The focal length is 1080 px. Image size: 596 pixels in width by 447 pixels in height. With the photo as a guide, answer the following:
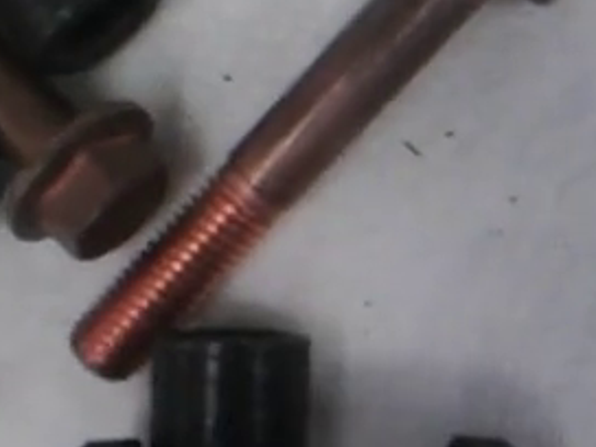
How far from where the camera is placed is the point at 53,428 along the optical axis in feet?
0.443

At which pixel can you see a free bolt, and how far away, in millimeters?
(329, 123), 120 millimeters

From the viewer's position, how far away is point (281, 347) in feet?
0.377

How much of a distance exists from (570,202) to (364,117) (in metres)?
0.027

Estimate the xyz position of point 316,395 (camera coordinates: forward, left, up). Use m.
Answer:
(0.129, -0.002, -0.021)

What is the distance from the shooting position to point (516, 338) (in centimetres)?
12.7

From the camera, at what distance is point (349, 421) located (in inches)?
5.08

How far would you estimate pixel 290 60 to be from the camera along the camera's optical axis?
0.132m

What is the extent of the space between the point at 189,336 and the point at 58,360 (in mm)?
26

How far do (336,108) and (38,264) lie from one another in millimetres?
44

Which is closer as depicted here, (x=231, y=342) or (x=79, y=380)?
(x=231, y=342)

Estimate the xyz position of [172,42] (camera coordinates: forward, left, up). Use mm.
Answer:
(134, 16, 22)

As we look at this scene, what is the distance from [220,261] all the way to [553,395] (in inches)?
1.65

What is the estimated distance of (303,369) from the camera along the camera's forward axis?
0.385ft

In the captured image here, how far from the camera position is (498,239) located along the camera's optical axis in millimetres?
127

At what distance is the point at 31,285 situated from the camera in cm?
13.6
